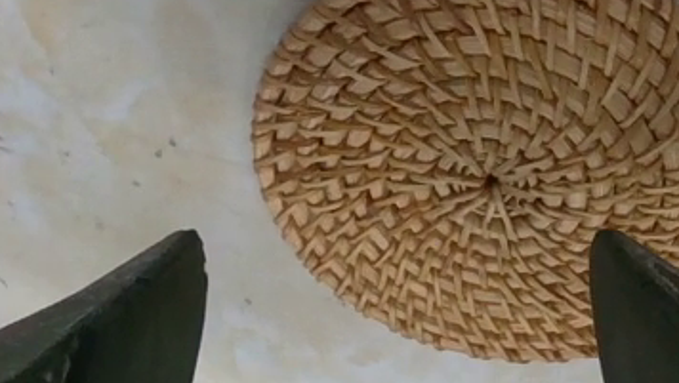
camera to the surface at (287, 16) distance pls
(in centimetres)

~16.6 cm

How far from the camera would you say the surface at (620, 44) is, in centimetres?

~14.4 cm

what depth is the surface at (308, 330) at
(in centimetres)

~22.3 cm

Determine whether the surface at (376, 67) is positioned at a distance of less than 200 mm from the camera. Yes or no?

yes

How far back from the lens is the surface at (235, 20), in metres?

~0.170 m

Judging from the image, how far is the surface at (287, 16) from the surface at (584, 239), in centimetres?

~7.7 cm

